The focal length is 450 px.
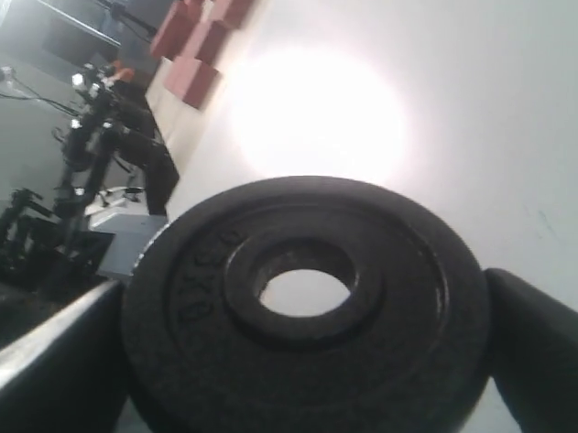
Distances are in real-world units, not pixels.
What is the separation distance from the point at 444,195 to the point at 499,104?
3.05 inches

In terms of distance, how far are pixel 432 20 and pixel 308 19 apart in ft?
1.09

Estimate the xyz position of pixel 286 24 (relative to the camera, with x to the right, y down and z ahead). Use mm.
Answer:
(-5, -353, 819)

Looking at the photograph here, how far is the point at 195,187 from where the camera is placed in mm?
947

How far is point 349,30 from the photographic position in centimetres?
58.8

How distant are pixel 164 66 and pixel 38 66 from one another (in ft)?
8.21

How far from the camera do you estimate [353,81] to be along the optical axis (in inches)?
20.87

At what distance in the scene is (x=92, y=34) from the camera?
3.88 metres

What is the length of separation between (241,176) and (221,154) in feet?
0.53

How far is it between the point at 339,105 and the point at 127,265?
1.40 metres

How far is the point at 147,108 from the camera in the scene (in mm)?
2101

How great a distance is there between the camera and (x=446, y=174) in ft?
1.17

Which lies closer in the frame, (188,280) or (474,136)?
(188,280)

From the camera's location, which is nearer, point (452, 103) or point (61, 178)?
point (452, 103)

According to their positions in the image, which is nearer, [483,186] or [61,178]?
[483,186]

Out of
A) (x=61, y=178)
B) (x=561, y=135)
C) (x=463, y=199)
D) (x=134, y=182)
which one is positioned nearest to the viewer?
(x=561, y=135)

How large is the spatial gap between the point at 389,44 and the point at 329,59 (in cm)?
12.9

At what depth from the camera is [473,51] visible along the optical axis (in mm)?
379

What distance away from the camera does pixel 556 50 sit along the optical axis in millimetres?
312

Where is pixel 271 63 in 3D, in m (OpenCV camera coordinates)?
(-0.032, -0.279, 0.814)

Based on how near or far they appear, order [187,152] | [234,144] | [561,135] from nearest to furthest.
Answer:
[561,135]
[234,144]
[187,152]

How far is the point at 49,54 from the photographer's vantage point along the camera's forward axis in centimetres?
398.4

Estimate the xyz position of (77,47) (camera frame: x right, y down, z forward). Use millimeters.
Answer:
(-1846, -1480, 3920)
